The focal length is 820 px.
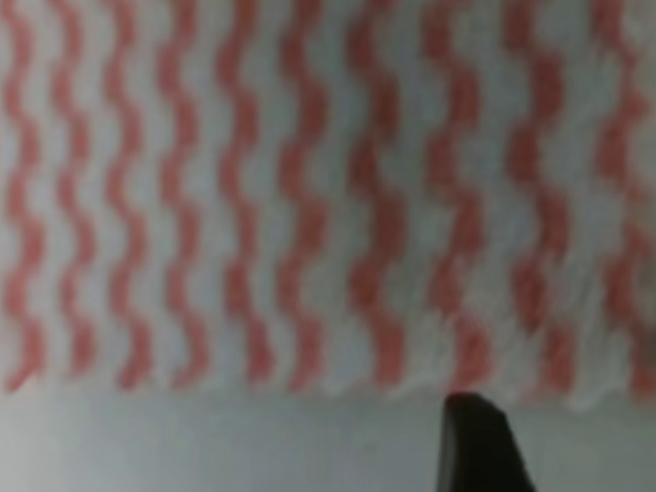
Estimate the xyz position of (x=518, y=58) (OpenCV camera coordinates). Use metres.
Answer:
(0.033, -0.032, 0.145)

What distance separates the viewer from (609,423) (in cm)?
13.8

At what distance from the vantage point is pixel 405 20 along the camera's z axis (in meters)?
0.151

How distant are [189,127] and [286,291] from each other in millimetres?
40

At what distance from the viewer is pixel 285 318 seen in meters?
0.157

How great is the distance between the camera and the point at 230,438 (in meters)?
0.161

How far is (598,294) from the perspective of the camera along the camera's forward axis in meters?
0.139

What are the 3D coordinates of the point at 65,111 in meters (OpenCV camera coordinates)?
(-0.057, -0.029, 0.178)

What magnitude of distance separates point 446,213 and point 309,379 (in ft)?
0.132

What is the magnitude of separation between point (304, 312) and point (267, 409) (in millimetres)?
21

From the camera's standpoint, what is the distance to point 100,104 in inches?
6.89

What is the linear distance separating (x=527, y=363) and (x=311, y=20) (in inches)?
2.94

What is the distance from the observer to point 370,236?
15.1cm

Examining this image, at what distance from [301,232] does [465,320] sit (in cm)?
3.5

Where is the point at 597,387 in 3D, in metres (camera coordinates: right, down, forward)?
(0.044, 0.024, 0.138)

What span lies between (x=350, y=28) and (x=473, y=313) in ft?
0.187

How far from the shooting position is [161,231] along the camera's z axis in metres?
0.168

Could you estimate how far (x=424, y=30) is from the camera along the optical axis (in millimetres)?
150
